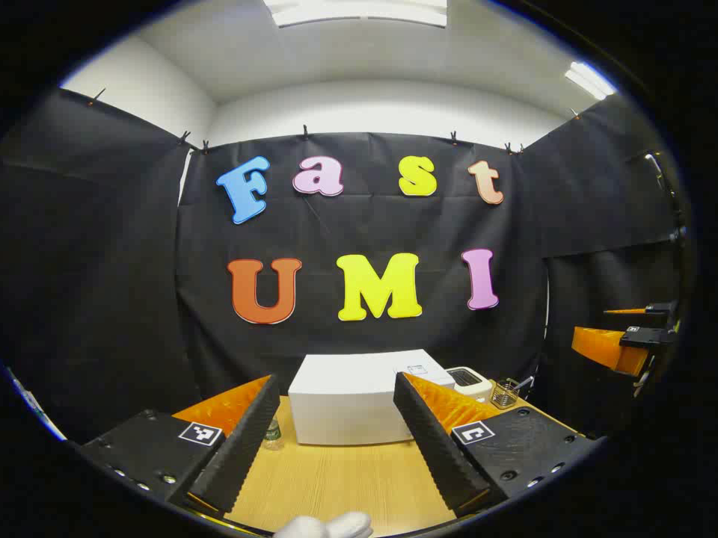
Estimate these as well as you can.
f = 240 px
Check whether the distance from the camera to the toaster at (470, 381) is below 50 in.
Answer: yes
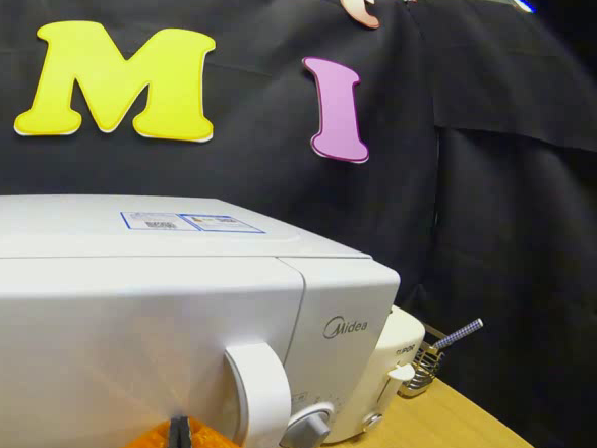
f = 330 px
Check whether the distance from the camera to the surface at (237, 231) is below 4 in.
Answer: no
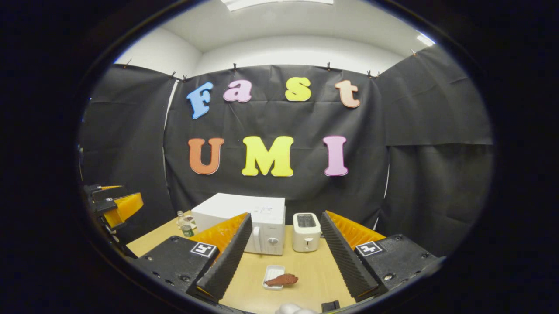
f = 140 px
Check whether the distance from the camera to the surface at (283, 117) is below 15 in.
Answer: no
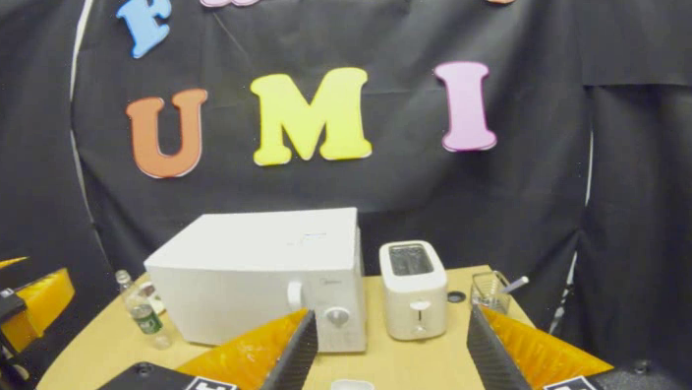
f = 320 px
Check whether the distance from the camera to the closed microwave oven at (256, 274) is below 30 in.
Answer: yes
